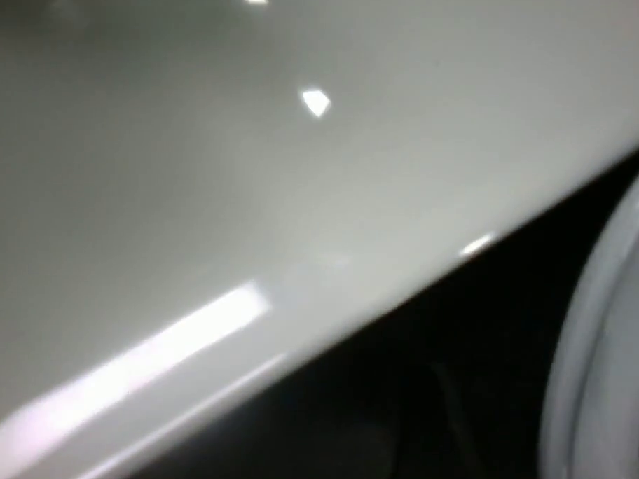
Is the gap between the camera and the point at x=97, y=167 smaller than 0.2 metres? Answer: Yes
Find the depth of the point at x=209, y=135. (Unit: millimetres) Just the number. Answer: 99
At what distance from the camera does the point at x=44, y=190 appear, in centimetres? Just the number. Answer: 9.5
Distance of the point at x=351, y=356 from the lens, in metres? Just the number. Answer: 0.119
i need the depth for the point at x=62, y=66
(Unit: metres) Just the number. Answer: 0.093
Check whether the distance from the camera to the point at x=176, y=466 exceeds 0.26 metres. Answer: No
